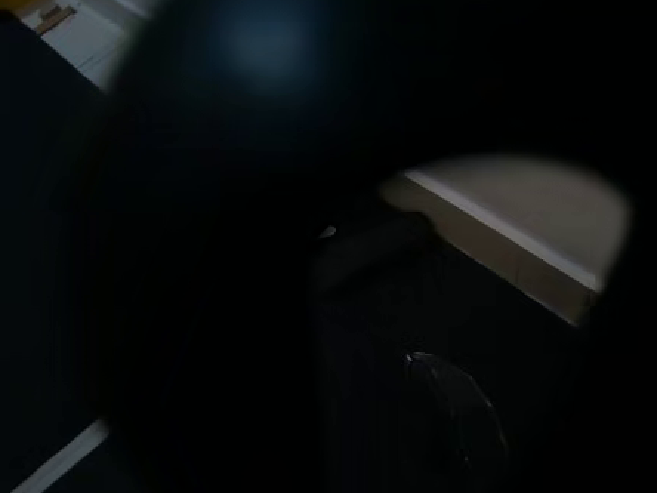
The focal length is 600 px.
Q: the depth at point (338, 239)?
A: ~84 cm.
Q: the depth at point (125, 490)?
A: ~70 cm.
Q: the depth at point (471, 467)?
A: ~8 cm.
